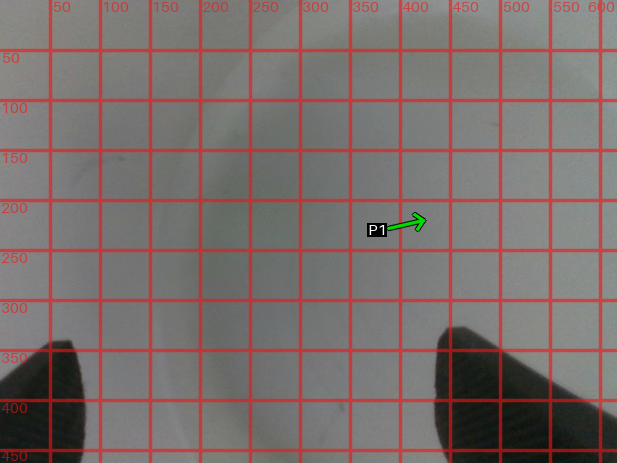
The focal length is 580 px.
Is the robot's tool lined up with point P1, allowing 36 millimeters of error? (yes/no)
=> No
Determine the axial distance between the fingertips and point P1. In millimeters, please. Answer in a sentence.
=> Ignoring sideways offset, point P1 is ahead of the fingertips along the approach axis by 75 millimeters.
